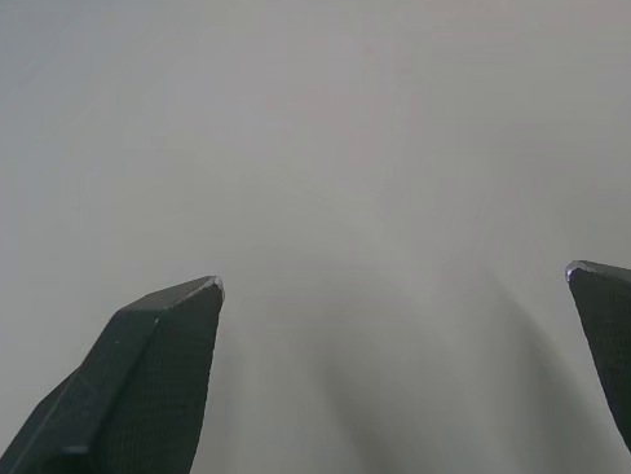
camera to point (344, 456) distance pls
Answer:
approximately 114mm
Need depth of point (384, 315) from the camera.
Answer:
approximately 130mm
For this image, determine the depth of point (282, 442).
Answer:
approximately 116mm
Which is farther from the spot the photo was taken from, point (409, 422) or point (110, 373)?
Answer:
point (409, 422)
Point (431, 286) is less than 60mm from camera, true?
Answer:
no
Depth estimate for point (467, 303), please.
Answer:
approximately 127mm
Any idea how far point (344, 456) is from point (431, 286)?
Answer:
approximately 47mm
